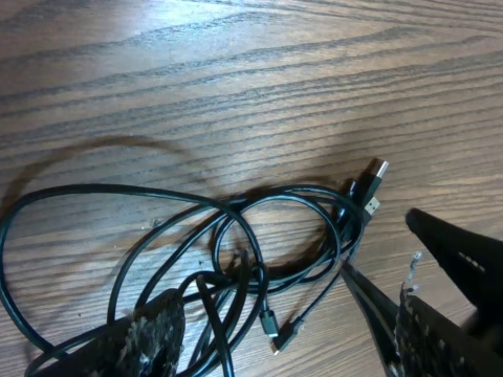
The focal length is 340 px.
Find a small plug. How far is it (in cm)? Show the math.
Location: (288, 331)
Opposite edges: (273, 350), (299, 318)
Apparent span = √((299 - 273)² + (350 - 318)²) = 41 px
Real span ≈ 3.8 cm
Distance from the camera = focal length × real span / apparent span = 340 × 3.8 / 41 = 31.5 cm
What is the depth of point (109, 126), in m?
0.18
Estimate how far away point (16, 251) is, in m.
0.18
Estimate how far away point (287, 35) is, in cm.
19.3
